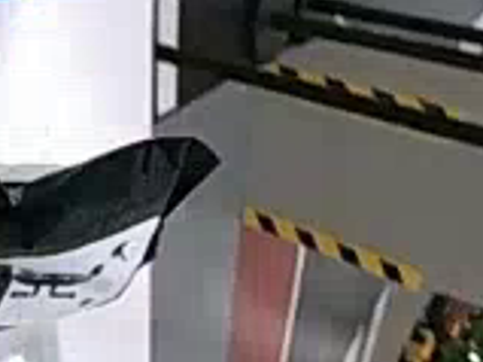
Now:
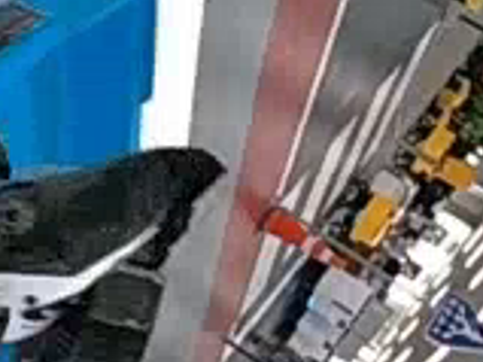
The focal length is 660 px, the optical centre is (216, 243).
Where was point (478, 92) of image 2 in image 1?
[443, 341]
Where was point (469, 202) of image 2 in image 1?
out of view
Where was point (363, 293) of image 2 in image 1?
out of view
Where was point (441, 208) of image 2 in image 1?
out of view
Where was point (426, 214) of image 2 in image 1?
out of view
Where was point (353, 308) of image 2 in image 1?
out of view
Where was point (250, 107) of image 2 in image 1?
out of view
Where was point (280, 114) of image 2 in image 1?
out of view
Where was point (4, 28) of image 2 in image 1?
out of view
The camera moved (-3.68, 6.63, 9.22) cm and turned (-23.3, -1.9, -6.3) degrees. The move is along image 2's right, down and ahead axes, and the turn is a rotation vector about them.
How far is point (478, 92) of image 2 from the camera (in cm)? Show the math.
Match in image 1: (443, 341)
Lens distortion: small
Corrected for the turn = (443, 341) rotated by (23.3, 1.9, 6.3) degrees = (474, 95)
Disparity in x = 474 - 478 = -4 px, too small to triangulate
Estimated depth: about 1024.4 cm
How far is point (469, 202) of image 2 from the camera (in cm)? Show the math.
Match in image 1: out of view, so can't triangulate
Estimated depth: about 1018.1 cm
